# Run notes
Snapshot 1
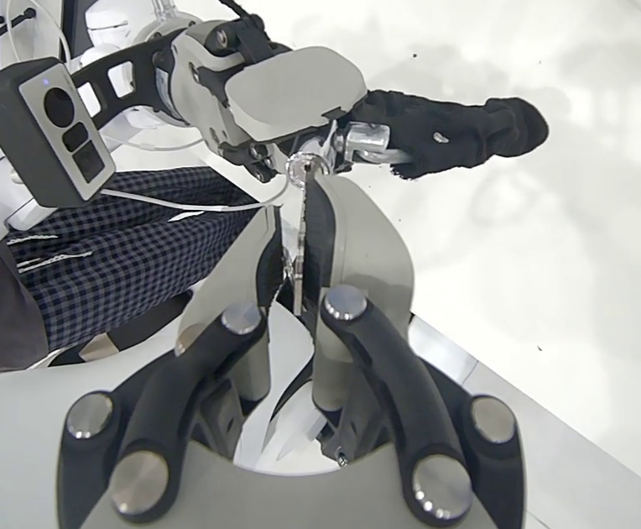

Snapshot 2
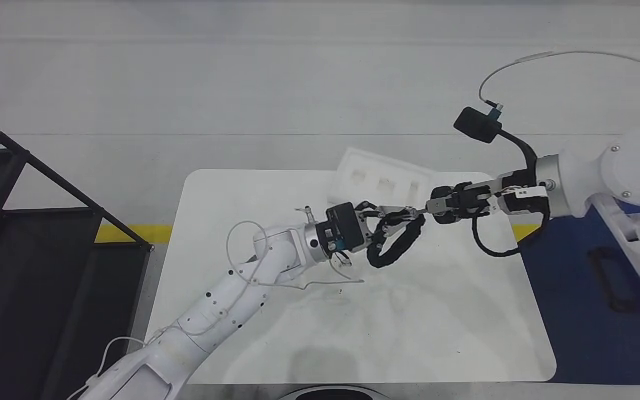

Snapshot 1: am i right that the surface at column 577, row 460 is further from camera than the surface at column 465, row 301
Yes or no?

Yes

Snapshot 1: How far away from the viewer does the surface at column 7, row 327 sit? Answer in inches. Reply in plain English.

Its depth is about 25.5 inches.

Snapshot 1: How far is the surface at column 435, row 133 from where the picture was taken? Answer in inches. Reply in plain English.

Somewhere near 6.8 inches.

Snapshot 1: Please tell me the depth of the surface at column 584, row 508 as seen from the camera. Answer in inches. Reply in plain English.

Roughly 46.6 inches from the viewpoint.

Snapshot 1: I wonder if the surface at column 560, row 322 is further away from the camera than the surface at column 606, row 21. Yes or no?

Yes

